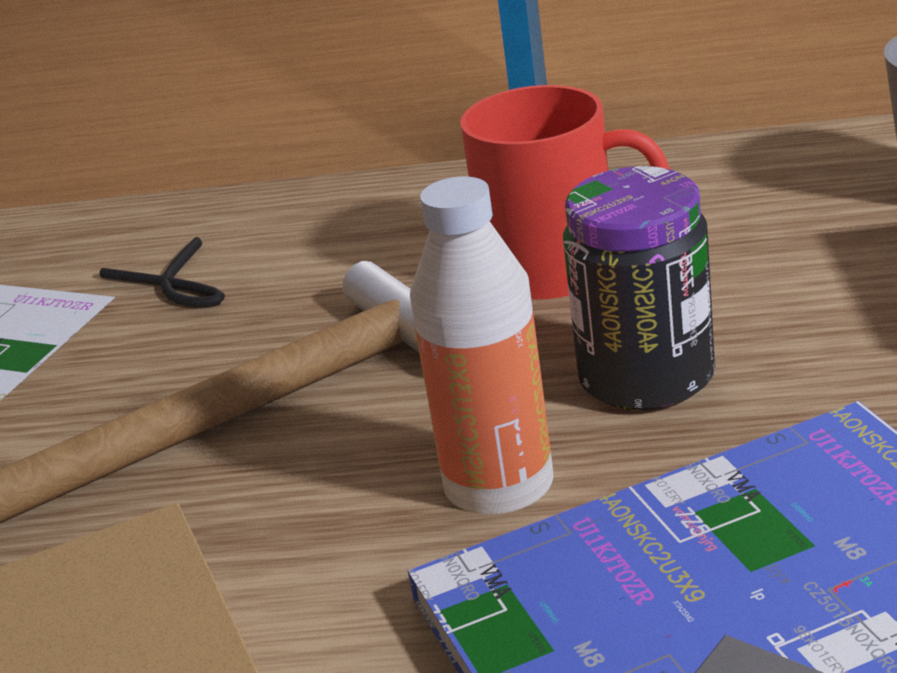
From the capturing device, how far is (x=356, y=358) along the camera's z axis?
32.58 inches

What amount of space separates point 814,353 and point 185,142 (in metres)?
2.295

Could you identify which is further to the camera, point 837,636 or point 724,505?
point 724,505

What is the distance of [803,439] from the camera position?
693mm

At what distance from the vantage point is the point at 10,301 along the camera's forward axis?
963 mm

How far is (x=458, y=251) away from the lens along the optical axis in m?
0.646

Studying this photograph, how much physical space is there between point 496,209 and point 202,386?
7.74 inches

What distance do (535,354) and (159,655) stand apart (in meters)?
0.217

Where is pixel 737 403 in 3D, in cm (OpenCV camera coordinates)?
(14.7, 3.4, 75.5)

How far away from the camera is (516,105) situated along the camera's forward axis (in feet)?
2.921

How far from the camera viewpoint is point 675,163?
3.281ft

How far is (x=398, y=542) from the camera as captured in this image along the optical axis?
69.7 centimetres

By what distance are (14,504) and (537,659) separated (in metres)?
0.299

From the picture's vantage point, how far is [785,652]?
0.579 m

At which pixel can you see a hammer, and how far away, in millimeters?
(218, 395), 790 millimeters

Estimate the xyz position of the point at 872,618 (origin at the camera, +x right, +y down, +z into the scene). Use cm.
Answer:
(16.8, 11.2, 58.7)

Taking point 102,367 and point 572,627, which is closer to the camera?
point 572,627

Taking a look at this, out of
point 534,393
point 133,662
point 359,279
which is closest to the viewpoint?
point 133,662
